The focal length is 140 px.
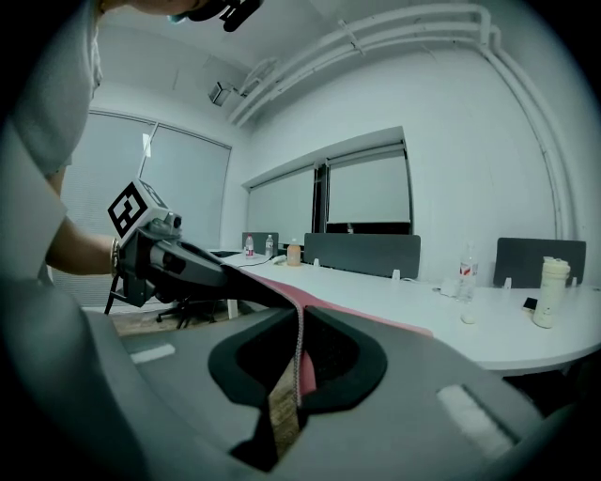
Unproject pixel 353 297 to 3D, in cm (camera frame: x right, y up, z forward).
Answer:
(18.3, -22.1, 48.5)

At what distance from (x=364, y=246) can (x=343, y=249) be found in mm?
143

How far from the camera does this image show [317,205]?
1.322 m

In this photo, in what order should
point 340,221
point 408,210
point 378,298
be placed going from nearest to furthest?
point 378,298 < point 408,210 < point 340,221

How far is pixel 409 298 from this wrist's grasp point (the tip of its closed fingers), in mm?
547

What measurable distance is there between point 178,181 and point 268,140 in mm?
1263

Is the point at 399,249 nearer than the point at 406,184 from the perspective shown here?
Yes

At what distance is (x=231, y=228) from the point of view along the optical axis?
6.269 feet

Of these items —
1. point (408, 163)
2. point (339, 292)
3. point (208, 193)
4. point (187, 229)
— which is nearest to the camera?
point (339, 292)

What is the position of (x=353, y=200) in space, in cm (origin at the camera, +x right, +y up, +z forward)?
(40.8, 30.5, 111.0)

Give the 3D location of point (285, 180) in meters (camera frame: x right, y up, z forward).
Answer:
(-0.209, 0.657, 1.562)

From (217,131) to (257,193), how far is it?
3.799 ft

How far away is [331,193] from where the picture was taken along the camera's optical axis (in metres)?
1.237

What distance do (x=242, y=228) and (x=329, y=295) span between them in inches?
73.97

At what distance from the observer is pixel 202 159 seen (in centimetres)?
152.3

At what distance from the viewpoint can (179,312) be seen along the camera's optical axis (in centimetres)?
100.8

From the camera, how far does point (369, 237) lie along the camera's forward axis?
0.780 meters

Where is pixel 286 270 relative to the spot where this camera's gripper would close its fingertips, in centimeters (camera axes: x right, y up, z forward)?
(-10.1, -15.2, 76.5)

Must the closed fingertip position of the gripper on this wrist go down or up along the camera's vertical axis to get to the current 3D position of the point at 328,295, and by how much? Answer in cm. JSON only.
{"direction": "down", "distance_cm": 16.5}

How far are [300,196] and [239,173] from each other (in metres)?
1.211

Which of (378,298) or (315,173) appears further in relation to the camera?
(315,173)

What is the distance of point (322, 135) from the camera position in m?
1.094

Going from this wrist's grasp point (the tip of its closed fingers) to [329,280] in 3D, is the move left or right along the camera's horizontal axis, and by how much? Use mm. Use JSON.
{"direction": "right", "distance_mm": 134}

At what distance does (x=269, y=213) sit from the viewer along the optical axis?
1727mm

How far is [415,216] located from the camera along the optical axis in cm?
67.1

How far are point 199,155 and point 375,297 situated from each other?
7.737ft

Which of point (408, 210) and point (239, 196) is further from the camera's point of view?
point (239, 196)
